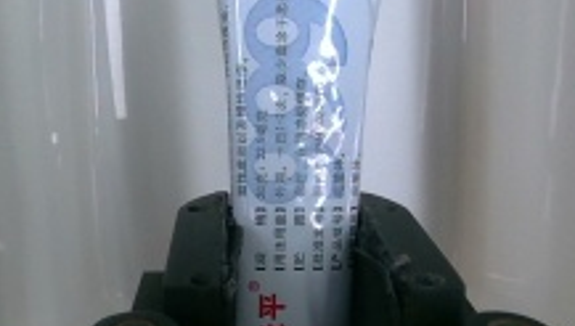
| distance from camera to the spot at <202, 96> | 9 inches |
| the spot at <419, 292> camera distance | 3 inches |
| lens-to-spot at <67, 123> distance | 9 inches |
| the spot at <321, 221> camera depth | 4 inches |
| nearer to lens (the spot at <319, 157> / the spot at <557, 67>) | the spot at <319, 157> |
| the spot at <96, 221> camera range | 9 inches |
